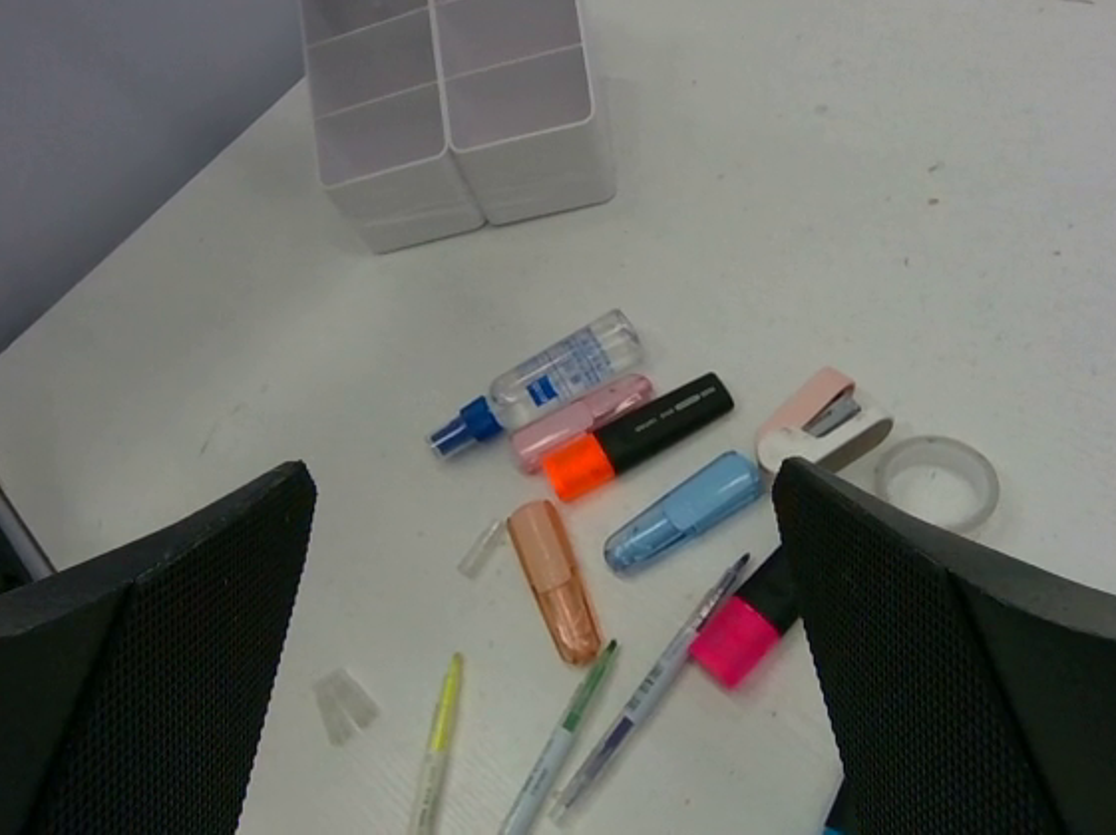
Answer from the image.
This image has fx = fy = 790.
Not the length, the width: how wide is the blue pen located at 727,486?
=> 1.0 inches
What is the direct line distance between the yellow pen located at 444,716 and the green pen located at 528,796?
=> 2.2 inches
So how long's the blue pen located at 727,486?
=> 3.4 inches
